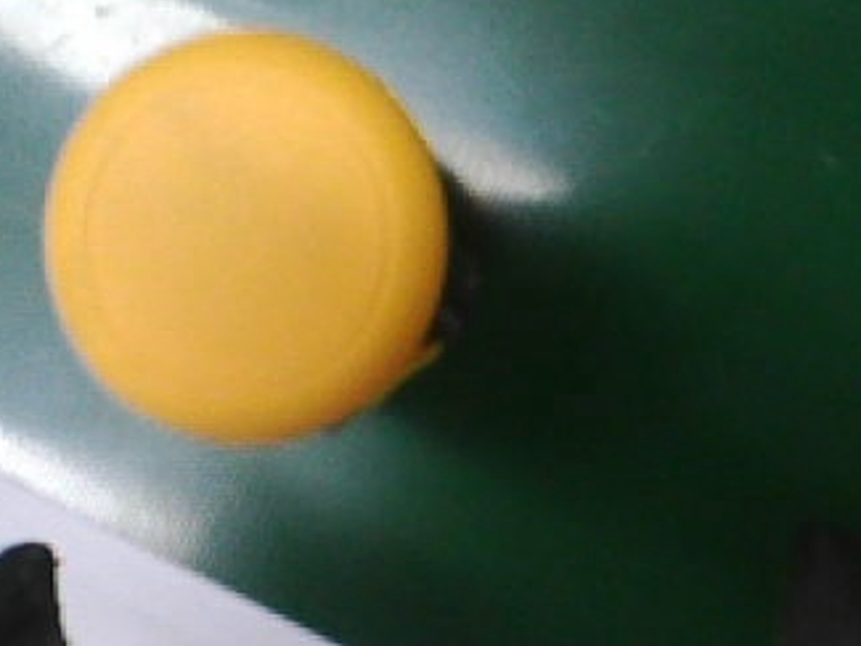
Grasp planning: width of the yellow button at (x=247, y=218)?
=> 0.035 metres
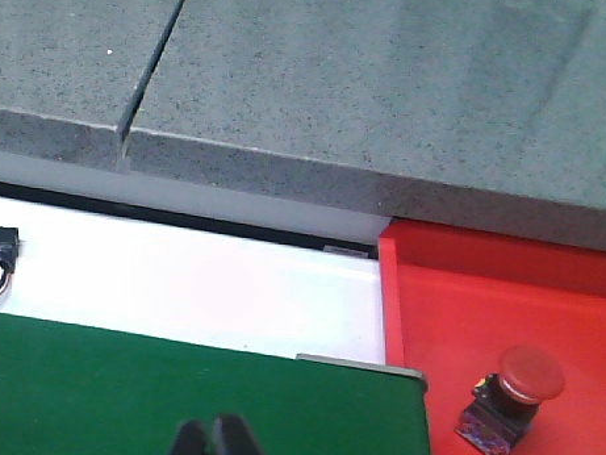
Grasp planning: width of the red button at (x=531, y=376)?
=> 0.037 metres
